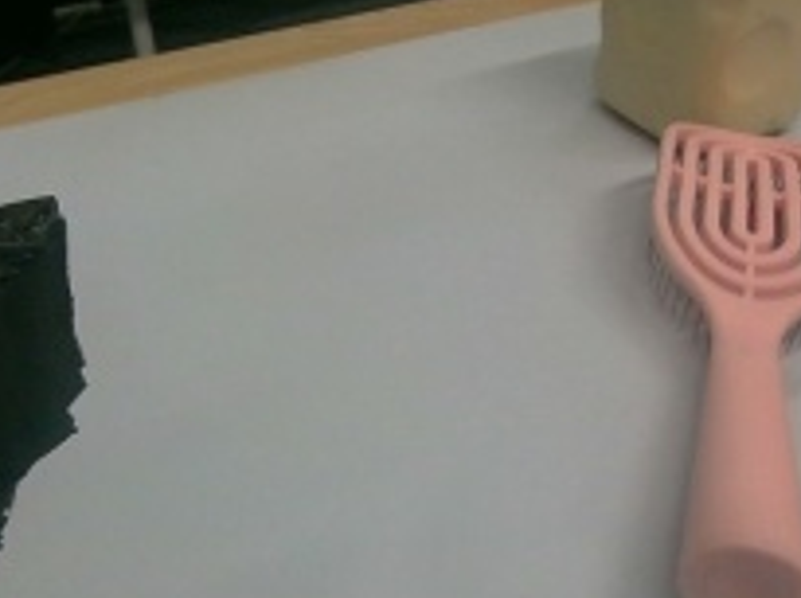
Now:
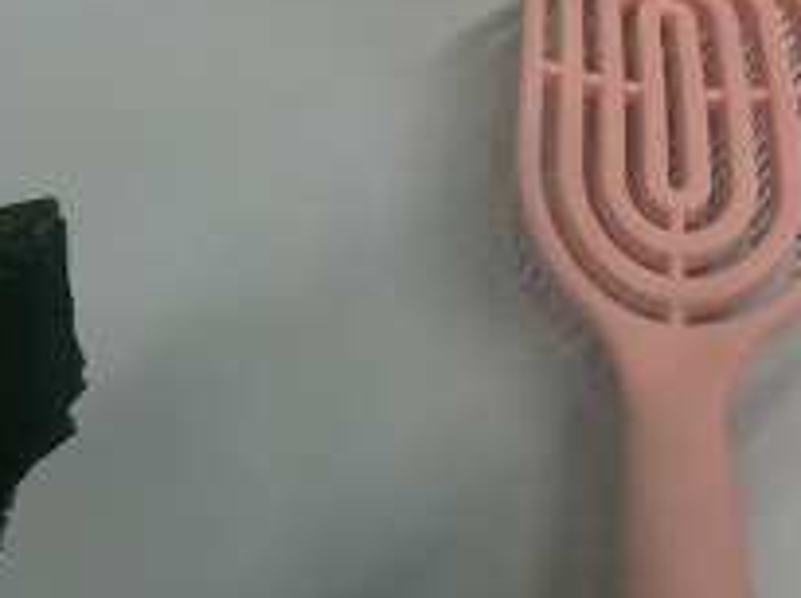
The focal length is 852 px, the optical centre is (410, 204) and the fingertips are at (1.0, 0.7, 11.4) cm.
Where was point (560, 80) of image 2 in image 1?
[682, 175]
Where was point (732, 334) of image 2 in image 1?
[784, 304]
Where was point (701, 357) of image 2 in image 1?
[763, 316]
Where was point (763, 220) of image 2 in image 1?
out of view
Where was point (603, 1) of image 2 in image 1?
[712, 151]
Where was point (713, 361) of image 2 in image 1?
[771, 318]
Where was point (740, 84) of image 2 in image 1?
[795, 192]
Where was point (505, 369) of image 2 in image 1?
[637, 342]
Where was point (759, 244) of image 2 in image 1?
out of view
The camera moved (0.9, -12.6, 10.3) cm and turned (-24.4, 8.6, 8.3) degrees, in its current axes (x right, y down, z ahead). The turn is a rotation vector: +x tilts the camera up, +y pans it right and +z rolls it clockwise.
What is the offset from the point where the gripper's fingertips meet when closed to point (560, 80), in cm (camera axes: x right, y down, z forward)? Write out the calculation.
Match in image 1: (682, 175)
Lens distortion: small
Corrected for the turn = (682, 175) rotated by (24.4, -8.6, -8.3) degrees = (534, -244)
Disparity in y = -244 - 80 = -324 px
Pixels from centre = -244 - 204 = -448 px
Depth = (focal length · move down - pixels from centre · move ahead) / disparity = (852 · (-12.6) - (-448) · 10.3) / (-324) = (-10735.2 - (-4614.4)) / (-324) = -6120.8 / (-324) = 18.9 cm
Right of the camera = (x - centre x) · depth / focal length = (560 - 410) · 18.9 / 852 = 3.3 cm
Down from the camera = (y - centre y) · depth / focal length = (80 - 204) · 18.9 / 852 = -2.8 cm
Offset = (right, down, depth) - fingertips = (3.3, -2.8, 18.9) - (1.0, 0.7, 11.4) = (2.3, -3.5, 7.5) cm
Would the fingertips close on that exact spot? no
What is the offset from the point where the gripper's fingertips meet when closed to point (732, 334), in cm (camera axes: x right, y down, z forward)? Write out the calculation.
Match in image 1: (784, 304)
Lens distortion: small
Corrected for the turn = (784, 304) rotated by (24.4, -8.6, -8.3) degrees = (638, -110)
Disparity in y = -110 - 334 = -444 px
Pixels from centre = -110 - 204 = -314 px
Depth = (focal length · move down - pixels from centre · move ahead) / disparity = (852 · (-12.6) - (-314) · 10.3) / (-444) = (-10735.2 - (-3234.2)) / (-444) = -7501 / (-444) = 16.9 cm
Right of the camera = (x - centre x) · depth / focal length = (732 - 410) · 16.9 / 852 = 6.4 cm
Down from the camera = (y - centre y) · depth / focal length = (334 - 204) · 16.9 / 852 = 2.6 cm
Offset = (right, down, depth) - fingertips = (6.4, 2.6, 16.9) - (1.0, 0.7, 11.4) = (5.4, 1.9, 5.5) cm
Would the fingertips close on that exact spot? no
